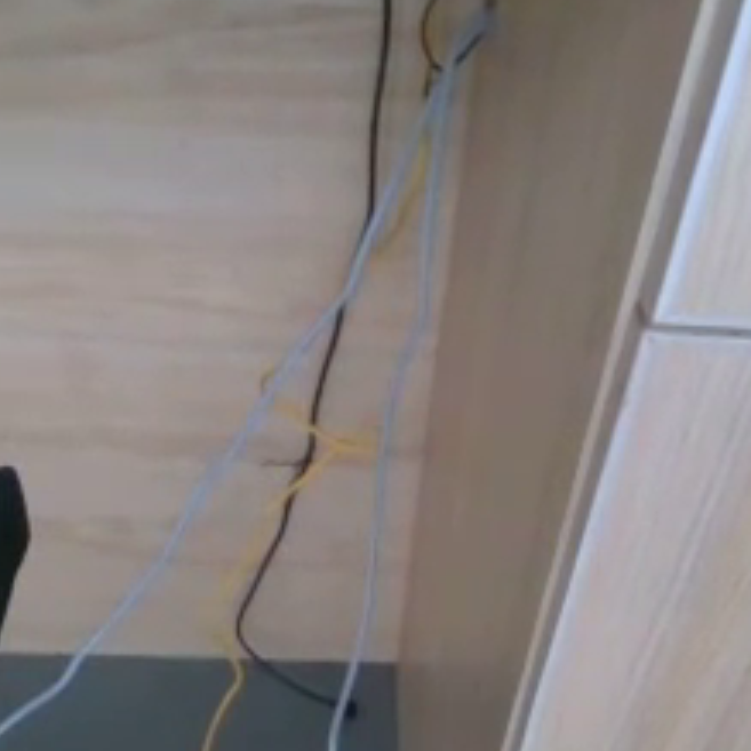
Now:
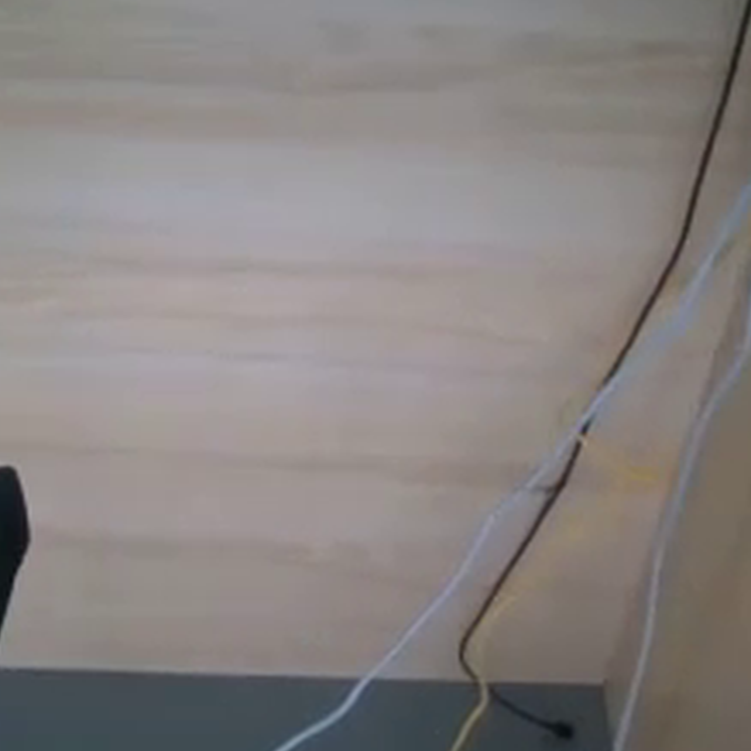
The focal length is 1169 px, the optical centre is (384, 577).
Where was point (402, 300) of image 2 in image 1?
[112, 270]
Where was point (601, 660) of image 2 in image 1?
[388, 640]
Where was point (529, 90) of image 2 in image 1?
[192, 55]
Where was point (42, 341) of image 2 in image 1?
out of view
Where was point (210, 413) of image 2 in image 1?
out of view
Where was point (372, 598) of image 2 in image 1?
[147, 575]
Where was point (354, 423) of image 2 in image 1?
[91, 396]
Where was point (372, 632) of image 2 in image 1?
[154, 610]
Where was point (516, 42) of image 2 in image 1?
[168, 6]
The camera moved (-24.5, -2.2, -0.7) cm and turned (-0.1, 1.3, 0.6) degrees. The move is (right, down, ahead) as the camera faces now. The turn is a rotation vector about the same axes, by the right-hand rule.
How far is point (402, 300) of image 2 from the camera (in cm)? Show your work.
In image 1: (112, 270)
Lens distortion: small
Without the rotation = (112, 270) rotated by (0.1, -1.3, -0.6) degrees = (81, 269)
Parallax in x = 81 - 402 = -321 px
Pixels from centre = 81 - 384 = -303 px
Depth = (focal length * move right - pixels from centre * move ahead) / parallax = (1169 * (-24.5) - (-303) * (-0.7)) / (-321) = (-28640.5 - 212.1) / (-321) = -28852.6 / (-321) = 89.9 cm
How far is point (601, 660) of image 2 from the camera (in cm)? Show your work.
In image 1: (388, 640)
Lens distortion: small
Without the rotation = (388, 640) rotated by (0.1, -1.3, -0.6) degrees = (362, 638)
Parallax in x = 362 - 601 = -239 px
Pixels from centre = 362 - 384 = -22 px
Depth = (focal length * move right - pixels from centre * move ahead) / parallax = (1169 * (-24.5) - (-22) * (-0.7)) / (-239) = (-28640.5 - 15.4) / (-239) = -28655.9 / (-239) = 119.9 cm
